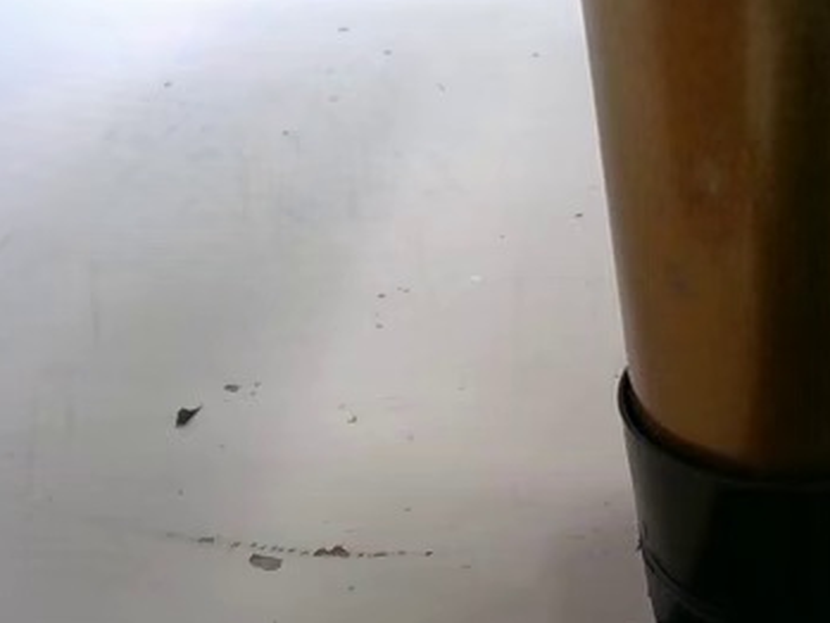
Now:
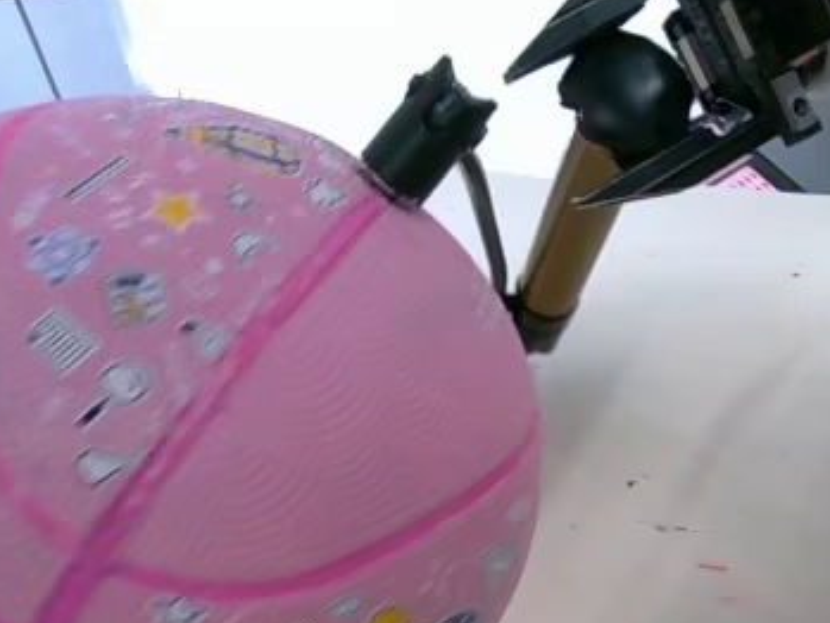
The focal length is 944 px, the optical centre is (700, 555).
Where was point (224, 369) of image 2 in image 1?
out of view
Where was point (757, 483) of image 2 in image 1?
[549, 304]
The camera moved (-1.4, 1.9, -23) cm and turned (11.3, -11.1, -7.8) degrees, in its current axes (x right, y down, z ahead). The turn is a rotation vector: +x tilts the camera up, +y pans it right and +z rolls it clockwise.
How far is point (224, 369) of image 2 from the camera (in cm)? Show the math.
Same point in image 1: out of view, so can't triangulate
Depth by eye: about 17.5 cm
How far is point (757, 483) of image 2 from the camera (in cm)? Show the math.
Same point in image 1: (549, 304)
Lens distortion: small
Without the rotation = (549, 304) rotated by (-11.3, 11.1, 7.8) degrees = (757, 492)
Parallax in y = 492 - 483 = 9 px, too small to triangulate
Depth by eye: about 39.7 cm
